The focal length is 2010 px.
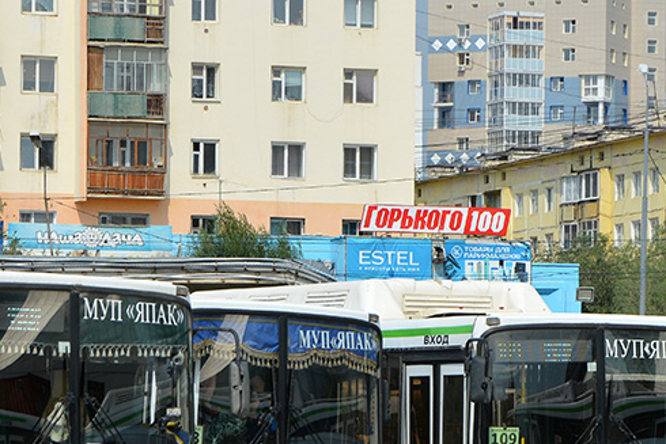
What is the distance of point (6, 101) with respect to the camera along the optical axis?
214 ft

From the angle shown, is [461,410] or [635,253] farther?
[635,253]

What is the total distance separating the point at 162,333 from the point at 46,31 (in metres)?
52.4

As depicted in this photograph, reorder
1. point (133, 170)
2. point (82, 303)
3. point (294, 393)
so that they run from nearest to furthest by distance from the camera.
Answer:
point (82, 303) < point (294, 393) < point (133, 170)

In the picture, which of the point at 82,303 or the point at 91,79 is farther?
the point at 91,79

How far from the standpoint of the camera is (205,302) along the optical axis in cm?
1782

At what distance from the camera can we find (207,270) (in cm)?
3104

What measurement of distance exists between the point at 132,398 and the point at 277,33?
54.3m

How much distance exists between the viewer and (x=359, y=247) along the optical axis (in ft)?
202

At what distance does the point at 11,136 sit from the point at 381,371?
1908 inches

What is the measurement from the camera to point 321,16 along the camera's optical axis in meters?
68.3

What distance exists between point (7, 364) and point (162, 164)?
5297 centimetres

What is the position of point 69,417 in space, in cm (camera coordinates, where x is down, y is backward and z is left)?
(135, -1388, 182)

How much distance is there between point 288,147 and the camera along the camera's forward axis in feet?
224

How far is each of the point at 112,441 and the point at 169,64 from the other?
53612mm

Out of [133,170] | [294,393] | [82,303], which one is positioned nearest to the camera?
[82,303]

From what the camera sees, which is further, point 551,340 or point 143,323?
point 551,340

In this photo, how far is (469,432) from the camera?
1768 cm

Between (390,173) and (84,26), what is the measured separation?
37.9 ft

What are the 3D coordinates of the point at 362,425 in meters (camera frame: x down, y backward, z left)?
(1.81, -17.79, -0.26)

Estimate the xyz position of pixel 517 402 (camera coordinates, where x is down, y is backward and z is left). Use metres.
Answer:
(1.59, -17.56, -1.62)

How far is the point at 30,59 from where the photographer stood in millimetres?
65707

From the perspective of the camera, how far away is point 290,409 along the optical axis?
17.4 meters
